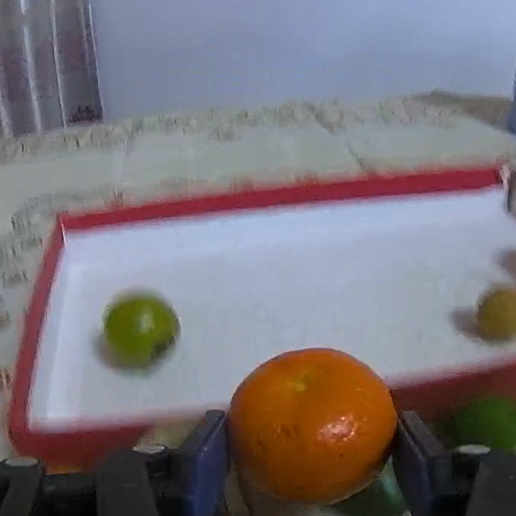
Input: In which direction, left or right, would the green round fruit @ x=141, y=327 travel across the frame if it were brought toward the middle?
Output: right
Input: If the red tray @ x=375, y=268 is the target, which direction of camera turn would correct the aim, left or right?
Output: right
